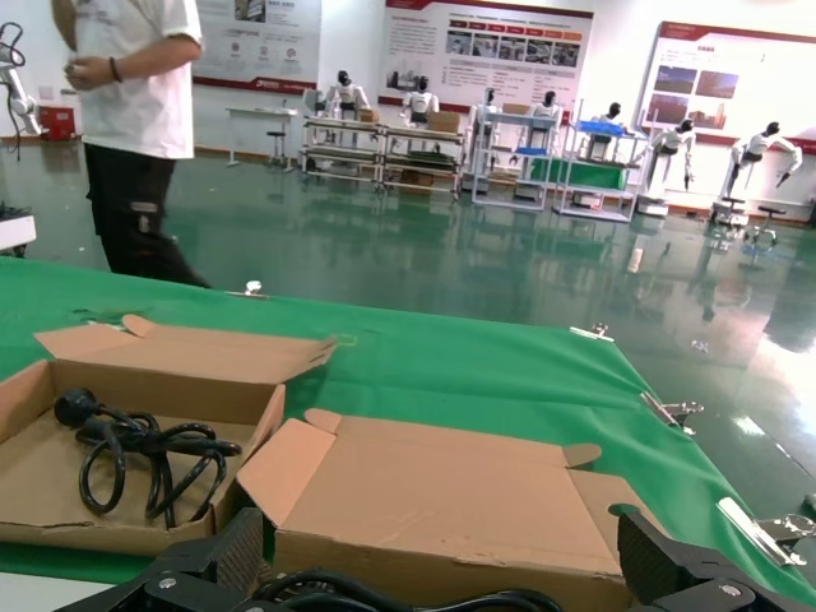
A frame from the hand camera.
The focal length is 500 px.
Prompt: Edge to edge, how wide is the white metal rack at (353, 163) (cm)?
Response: 103.7

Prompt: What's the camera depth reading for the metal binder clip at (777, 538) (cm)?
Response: 44.1

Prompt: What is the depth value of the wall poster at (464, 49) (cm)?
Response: 627.3

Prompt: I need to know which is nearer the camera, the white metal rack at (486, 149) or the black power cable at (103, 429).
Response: black power cable

